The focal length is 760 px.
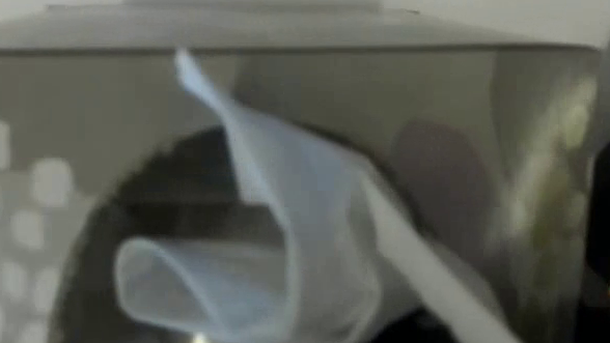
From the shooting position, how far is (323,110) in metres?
0.12

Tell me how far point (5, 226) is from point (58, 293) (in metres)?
0.01

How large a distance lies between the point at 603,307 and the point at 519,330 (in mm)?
19

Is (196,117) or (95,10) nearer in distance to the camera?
(196,117)

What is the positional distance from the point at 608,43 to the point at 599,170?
0.157 ft

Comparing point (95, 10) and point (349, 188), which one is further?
point (95, 10)

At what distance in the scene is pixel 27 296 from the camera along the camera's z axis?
128 millimetres

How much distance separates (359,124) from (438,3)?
15.3 cm

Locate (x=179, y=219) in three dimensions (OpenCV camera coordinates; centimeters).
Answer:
(-2.0, 0.8, 12.7)

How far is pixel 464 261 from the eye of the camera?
12.8cm

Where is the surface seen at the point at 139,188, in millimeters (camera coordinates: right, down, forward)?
(-26, 3, 125)

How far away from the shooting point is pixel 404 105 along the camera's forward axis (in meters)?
0.12

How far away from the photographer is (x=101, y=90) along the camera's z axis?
0.12 m

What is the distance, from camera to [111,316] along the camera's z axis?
131 millimetres

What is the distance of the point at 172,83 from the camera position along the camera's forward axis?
0.12m

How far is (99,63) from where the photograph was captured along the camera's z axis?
0.12 metres

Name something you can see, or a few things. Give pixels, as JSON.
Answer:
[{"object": "white tissue", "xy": [302, 260]}]

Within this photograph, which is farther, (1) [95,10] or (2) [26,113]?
(1) [95,10]
